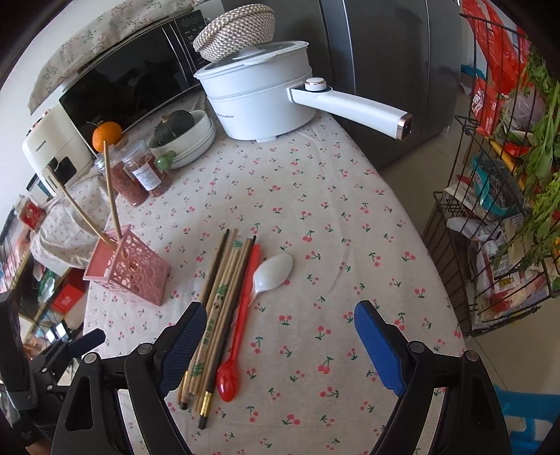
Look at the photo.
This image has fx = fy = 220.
ok so the surface at x=197, y=138 and the surface at x=113, y=277, which one is further away from the camera in this shot
surface at x=197, y=138
ok so the surface at x=262, y=140 and the surface at x=425, y=137, which one is further away from the camera in this shot
surface at x=425, y=137
ok so the surface at x=411, y=347 and the surface at x=221, y=249, which one is further away from the camera in this shot
surface at x=221, y=249
How far away does the surface at x=355, y=351 sit from the point where this was shot (mm)?
184
need distance the surface at x=221, y=249 to the surface at x=262, y=140
Use mm.
250
